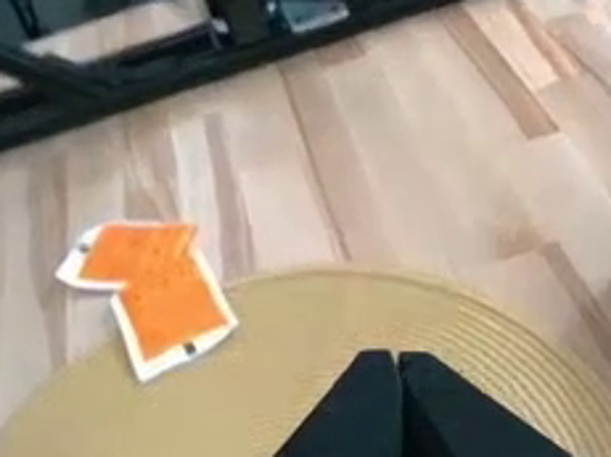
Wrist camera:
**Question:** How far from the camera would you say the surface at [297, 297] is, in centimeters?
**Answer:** 52.6 centimeters

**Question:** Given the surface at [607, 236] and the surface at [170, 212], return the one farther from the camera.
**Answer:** the surface at [170, 212]

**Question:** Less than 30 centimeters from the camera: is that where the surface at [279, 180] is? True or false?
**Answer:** false

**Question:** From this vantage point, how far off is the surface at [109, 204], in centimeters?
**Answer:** 64.7 centimeters

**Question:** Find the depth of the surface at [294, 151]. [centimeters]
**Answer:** 63.7 centimeters

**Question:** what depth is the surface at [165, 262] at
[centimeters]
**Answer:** 57.4 centimeters

